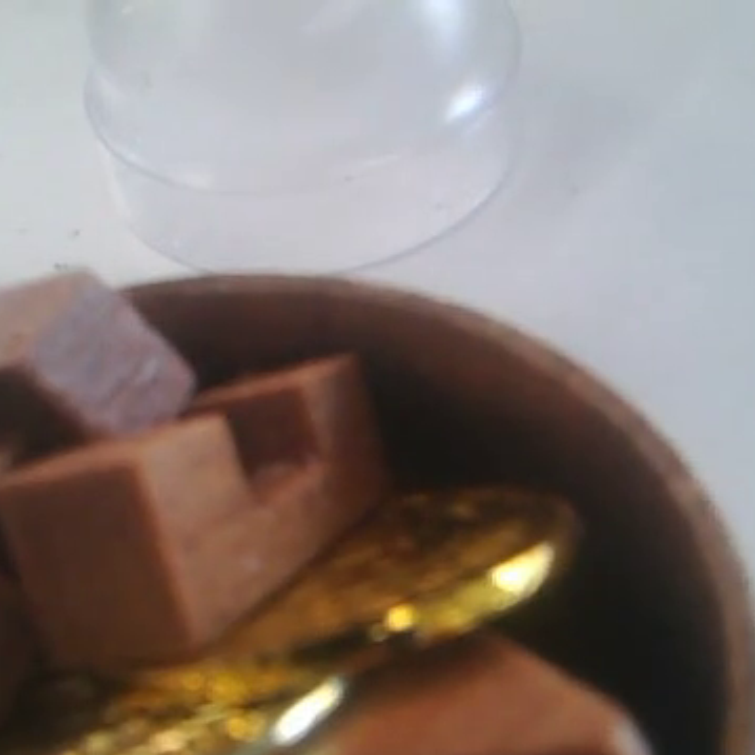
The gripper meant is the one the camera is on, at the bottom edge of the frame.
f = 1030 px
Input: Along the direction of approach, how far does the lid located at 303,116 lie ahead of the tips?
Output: 9.8 cm
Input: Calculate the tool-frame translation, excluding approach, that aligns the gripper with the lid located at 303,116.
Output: 0.4 cm right; 6.6 cm up
